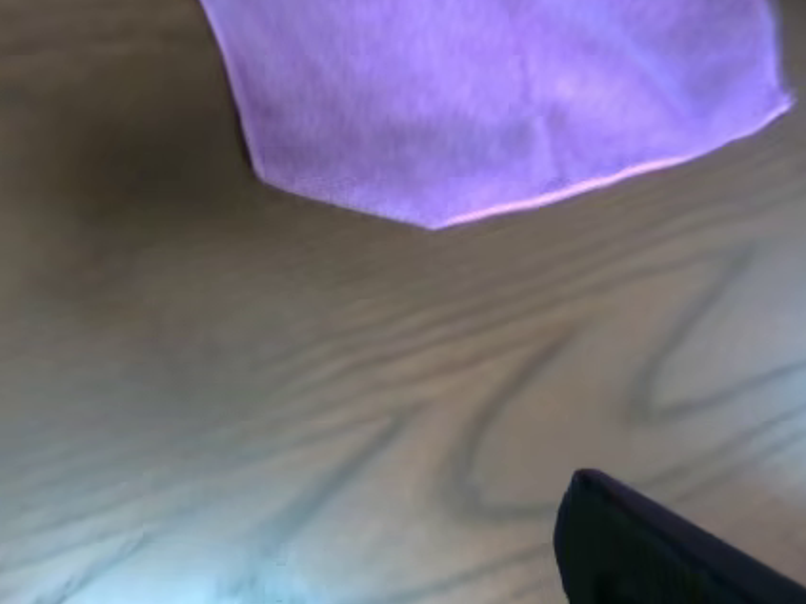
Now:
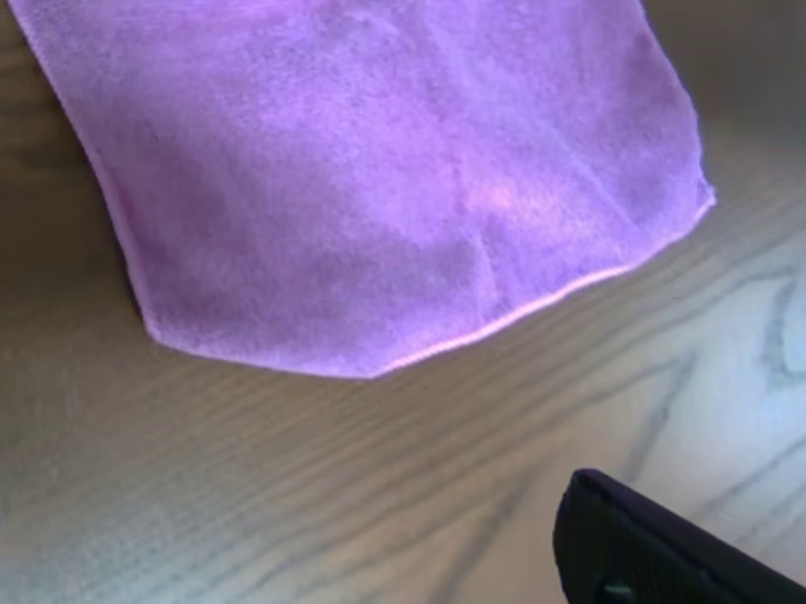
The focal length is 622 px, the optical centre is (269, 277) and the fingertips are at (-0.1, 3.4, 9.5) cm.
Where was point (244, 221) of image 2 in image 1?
[336, 89]
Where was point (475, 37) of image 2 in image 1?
out of view
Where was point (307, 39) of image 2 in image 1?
out of view
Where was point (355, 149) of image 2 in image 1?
[433, 40]
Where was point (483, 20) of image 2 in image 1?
out of view
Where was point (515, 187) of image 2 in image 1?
[578, 80]
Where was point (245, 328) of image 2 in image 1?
[331, 171]
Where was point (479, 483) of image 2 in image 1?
[525, 328]
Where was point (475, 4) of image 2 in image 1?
out of view
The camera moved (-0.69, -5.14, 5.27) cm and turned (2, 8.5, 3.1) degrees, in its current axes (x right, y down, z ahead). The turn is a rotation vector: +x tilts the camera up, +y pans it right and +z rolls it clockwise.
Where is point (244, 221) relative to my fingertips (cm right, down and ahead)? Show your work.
Same point in image 1: (336, 89)
Lens distortion: small
Corrected for the turn = (336, 89) rotated by (-2, -8.5, -3.1) degrees = (234, 112)
Parallax in y = 112 − 221 = -109 px
Pixels from centre = 112 − 277 = -165 px
Depth = (focal length × move down − pixels from centre × move ahead) / parallax = (622 × (-5.14) − (-165) × 5.27) / (-109) = (-3197.08 − (-869.55)) / (-109) = -2327.53 / (-109) = 21.4 cm
Right of the camera = (x − centre x) × depth / focal length = (244 − 269) × 21.4 / 622 = -0.9 cm
Down from the camera = (y − centre y) × depth / focal length = (221 − 277) × 21.4 / 622 = -1.9 cm
Offset = (right, down, depth) − fingertips = (-0.9, -1.9, 21.4) − (-0.1, 3.4, 9.5) = (-0.8, -5.3, 11.9) cm
Would closing now pinch that exact spot? no
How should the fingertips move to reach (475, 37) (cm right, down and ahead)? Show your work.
Same point in image 1: out of view, so can't triangulate
Depth by eye ≈ 26.9 cm
Right of the camera ≈ 9.0 cm
Down from the camera ≈ -10.5 cm
Offset = (right, down, depth) − fingertips = (9.0, -10.5, 26.9) − (-0.1, 3.4, 9.5) = (9.1, -13.9, 17.4) cm
Would closing now pinch that exact spot? no
